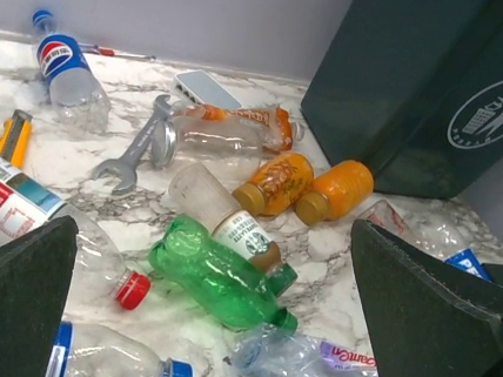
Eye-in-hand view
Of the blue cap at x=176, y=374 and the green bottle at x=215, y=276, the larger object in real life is the green bottle.
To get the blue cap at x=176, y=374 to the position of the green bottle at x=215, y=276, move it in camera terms 2.7 cm right, 5.7 cm up and 7.7 cm forward.
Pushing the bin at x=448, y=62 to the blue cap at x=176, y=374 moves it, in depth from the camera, closer
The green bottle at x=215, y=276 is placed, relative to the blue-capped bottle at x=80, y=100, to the right in this shot.
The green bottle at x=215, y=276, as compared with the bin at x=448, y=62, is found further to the left in the image.
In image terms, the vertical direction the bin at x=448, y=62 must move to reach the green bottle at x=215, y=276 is down.
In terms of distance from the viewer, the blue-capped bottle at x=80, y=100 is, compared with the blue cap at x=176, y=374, farther.
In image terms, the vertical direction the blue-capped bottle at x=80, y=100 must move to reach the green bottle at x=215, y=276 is down.
